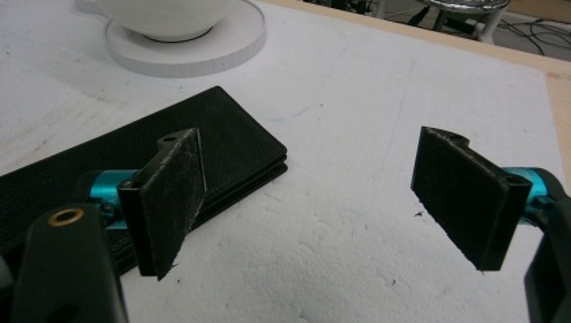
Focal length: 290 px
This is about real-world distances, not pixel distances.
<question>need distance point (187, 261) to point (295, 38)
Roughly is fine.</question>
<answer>10 inches</answer>
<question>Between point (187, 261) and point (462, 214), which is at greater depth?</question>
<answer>Point (187, 261)</answer>
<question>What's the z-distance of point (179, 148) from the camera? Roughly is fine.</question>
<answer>4 inches</answer>
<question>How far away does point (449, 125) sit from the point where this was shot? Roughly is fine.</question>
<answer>9 inches</answer>
